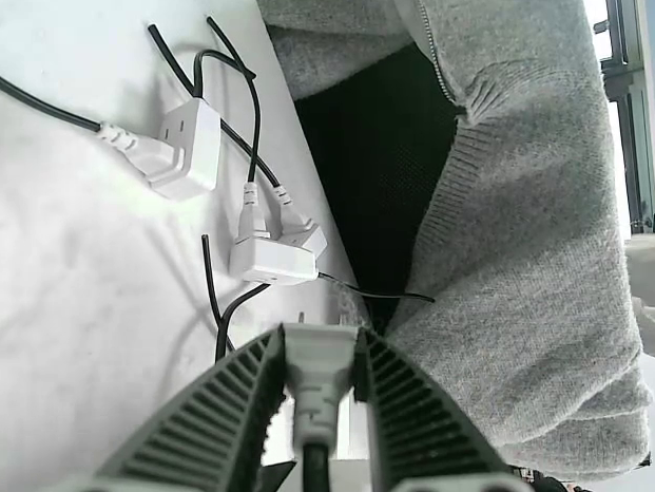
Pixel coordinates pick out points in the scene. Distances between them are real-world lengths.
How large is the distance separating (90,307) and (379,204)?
0.29m

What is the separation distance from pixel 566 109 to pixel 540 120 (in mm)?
18

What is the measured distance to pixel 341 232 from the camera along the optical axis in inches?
17.51

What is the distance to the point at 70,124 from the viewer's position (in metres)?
0.19

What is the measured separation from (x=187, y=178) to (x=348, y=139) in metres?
0.23

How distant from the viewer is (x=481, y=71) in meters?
0.32

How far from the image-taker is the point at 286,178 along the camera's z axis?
0.35 meters

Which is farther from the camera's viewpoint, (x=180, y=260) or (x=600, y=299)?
(x=600, y=299)

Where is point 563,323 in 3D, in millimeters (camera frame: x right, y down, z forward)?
(175, 57, 359)

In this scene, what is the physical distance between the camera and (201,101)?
229 millimetres

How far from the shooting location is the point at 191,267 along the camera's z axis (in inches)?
9.54

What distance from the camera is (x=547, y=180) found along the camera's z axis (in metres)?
0.34

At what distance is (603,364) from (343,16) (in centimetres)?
32.5

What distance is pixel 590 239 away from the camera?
0.34m

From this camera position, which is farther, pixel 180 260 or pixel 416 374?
pixel 180 260

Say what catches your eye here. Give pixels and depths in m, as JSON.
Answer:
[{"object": "white two-prong plug", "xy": [318, 381], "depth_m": 0.114}]

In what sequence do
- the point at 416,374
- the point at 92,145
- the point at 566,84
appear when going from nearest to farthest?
1. the point at 416,374
2. the point at 92,145
3. the point at 566,84

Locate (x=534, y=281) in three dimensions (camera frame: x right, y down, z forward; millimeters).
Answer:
(150, 26, 352)
